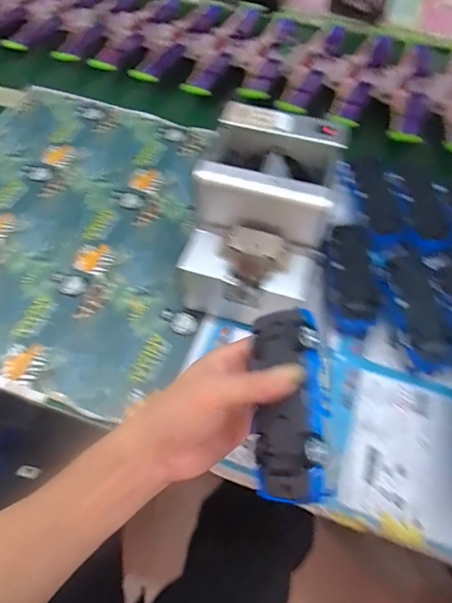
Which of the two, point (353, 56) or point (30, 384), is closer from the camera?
point (30, 384)

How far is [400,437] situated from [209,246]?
26.3 centimetres

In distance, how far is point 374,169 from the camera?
533 millimetres

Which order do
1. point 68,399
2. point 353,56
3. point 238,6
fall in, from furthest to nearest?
point 238,6 → point 353,56 → point 68,399

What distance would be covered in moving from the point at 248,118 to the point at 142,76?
1.159 feet

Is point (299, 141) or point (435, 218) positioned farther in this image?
point (435, 218)

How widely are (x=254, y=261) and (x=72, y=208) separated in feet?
0.95

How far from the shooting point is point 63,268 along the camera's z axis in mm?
482

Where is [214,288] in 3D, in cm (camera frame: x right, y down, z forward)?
(-1.3, -1.5, 45.8)

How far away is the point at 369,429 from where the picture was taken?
0.39 meters

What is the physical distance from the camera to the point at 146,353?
0.43 metres

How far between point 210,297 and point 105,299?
4.82 inches

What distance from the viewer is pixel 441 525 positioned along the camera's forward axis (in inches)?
13.59

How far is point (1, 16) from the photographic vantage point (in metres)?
0.77

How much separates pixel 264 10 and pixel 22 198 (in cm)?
62.0

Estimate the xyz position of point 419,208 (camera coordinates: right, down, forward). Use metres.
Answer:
(0.240, -0.116, 0.496)

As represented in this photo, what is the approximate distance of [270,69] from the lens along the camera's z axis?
0.68m

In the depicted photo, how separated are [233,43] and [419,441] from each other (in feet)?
2.34

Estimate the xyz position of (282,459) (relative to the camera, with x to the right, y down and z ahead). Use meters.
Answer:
(0.038, 0.107, 0.271)

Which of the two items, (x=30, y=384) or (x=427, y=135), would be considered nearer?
(x=30, y=384)

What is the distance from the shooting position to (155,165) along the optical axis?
1.909 ft

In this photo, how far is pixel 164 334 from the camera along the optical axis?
0.44 meters

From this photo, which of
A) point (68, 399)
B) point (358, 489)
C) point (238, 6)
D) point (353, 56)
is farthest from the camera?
point (238, 6)
